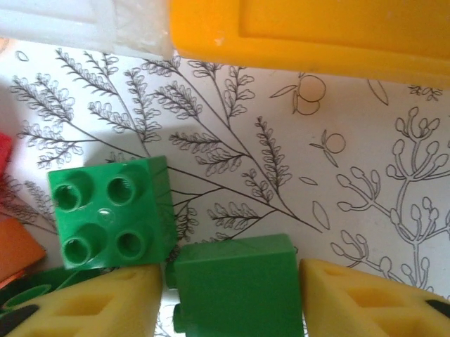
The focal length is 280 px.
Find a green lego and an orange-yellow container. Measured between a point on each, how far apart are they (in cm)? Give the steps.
Green lego: pixel (238, 286), depth ~ 8.3 cm
Orange-yellow container: pixel (391, 40), depth ~ 5.7 cm
Gap across the image ~ 7.0 cm
Depth gap = 8.3 - 5.7 = 2.6 cm
Straight-line distance = sqrt(gap across the image**2 + depth gap**2) = sqrt(7.0**2 + 2.6**2) = 7.5 cm
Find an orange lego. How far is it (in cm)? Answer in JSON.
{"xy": [19, 249], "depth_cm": 9.5}
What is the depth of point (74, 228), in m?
0.08
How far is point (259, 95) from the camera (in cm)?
9.4
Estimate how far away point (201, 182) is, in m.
0.10
